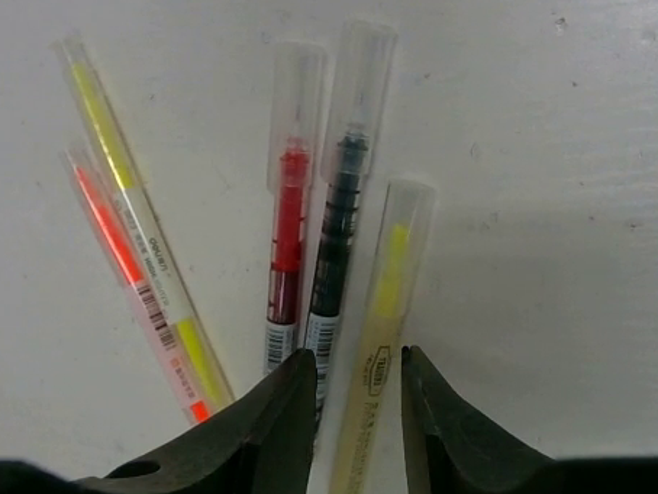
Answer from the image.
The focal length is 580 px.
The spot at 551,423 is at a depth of 6.0 inches.
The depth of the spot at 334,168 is 6.6 inches.
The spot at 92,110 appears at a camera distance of 8.0 inches.
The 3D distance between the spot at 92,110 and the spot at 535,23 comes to 5.8 inches.
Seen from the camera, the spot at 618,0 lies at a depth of 5.1 inches.
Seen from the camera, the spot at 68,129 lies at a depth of 8.4 inches.
